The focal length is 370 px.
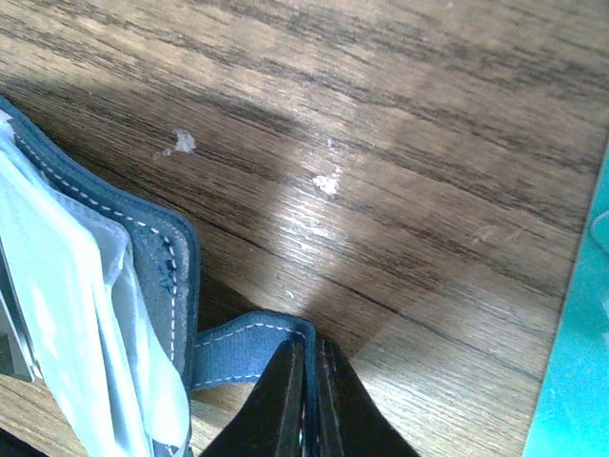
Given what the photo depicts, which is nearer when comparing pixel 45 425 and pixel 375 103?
pixel 375 103

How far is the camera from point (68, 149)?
0.093 meters

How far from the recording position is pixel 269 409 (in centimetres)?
6.0

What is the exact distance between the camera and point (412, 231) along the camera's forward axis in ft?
0.242

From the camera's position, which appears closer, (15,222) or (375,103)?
(375,103)

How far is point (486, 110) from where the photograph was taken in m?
0.060

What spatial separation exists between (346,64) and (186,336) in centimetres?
7.0

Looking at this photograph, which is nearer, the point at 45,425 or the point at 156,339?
the point at 156,339

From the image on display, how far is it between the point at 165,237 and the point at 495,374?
8.0cm

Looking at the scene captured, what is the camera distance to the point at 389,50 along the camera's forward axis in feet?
0.201

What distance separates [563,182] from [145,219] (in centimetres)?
8.2

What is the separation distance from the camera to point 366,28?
0.061 meters

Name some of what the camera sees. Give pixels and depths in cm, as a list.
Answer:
- little strap (243, 347): 9.7 cm

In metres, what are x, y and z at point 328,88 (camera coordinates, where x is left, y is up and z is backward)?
(-0.005, 0.025, -0.067)

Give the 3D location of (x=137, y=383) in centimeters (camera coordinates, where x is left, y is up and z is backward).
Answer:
(4.1, -3.8, -9.1)

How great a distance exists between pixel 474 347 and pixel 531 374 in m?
0.013

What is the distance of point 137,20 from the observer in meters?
0.073

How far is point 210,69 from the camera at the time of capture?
7.2 centimetres
